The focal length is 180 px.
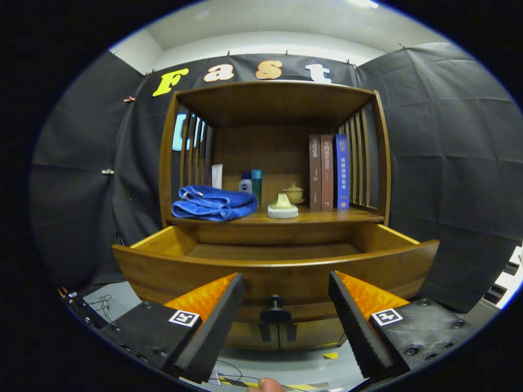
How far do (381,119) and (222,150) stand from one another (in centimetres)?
59.9

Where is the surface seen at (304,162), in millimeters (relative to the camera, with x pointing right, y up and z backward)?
(169, 154, -691)

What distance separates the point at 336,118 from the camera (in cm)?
54.7

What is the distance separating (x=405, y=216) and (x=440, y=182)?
304 mm

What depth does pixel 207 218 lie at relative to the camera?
0.383 meters

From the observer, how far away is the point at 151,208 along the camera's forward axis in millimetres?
1097

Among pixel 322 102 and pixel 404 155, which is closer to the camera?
pixel 322 102

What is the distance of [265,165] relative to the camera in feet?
2.325

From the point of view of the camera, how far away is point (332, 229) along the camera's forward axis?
45.7cm

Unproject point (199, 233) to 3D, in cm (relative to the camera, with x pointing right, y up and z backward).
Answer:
(-18.7, -12.2, -49.4)

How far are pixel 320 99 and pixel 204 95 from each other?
0.329 meters

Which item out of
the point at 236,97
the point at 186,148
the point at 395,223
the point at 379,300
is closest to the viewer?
the point at 379,300

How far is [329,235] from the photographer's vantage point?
1.511ft

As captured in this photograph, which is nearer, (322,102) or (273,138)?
(322,102)

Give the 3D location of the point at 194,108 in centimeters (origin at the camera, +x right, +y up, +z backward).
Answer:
(-22.9, 32.2, -48.4)

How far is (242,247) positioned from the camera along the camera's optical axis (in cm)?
46.4

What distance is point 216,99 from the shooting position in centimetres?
43.8

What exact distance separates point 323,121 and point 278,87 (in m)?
0.293

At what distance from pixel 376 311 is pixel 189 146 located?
1.987ft

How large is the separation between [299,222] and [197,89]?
47.2 centimetres

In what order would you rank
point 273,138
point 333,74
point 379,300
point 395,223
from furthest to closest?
point 333,74 → point 395,223 → point 273,138 → point 379,300

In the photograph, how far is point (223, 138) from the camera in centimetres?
71.8

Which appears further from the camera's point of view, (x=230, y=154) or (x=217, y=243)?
(x=230, y=154)
